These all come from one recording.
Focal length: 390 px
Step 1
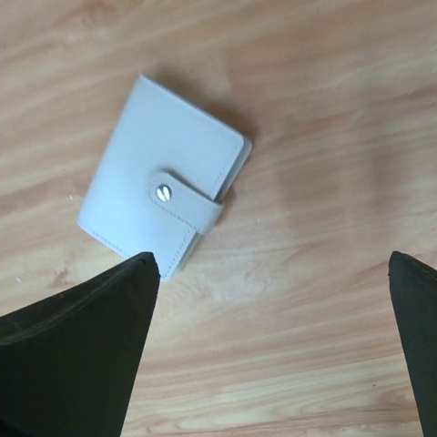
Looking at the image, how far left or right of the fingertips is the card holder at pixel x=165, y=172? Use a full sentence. To be in line with the card holder at pixel x=165, y=172, the fingertips should slide 57 millimetres to the left.
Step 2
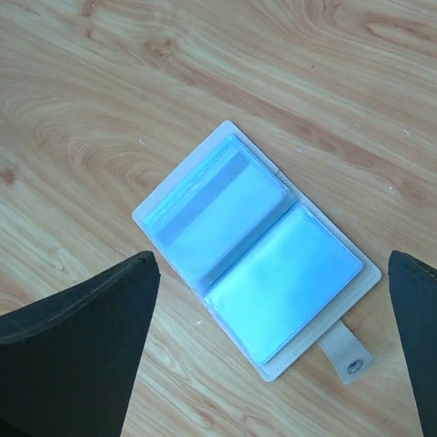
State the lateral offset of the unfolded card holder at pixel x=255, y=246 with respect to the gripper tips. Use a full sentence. The lateral shift required before the jaws line up with the unfolded card holder at pixel x=255, y=246 is 6 millimetres to the left.
